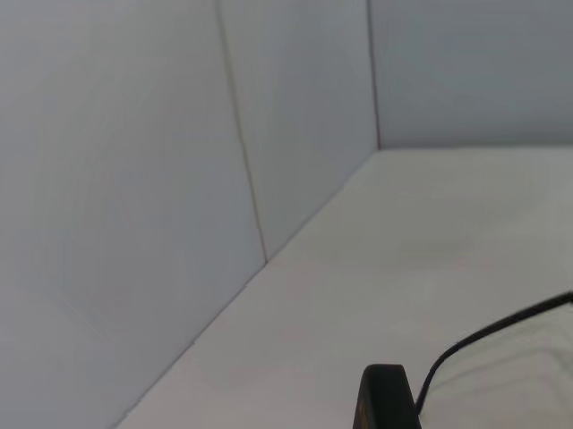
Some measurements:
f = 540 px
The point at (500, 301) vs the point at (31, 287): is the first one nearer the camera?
no
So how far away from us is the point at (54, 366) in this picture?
358mm
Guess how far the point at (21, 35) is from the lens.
317mm
